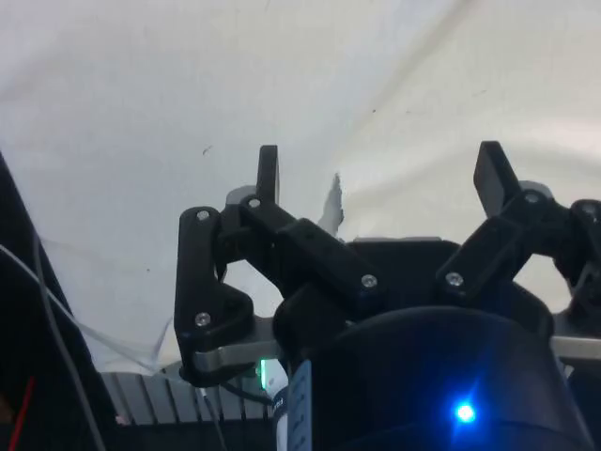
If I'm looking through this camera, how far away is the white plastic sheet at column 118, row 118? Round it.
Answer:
61 centimetres.
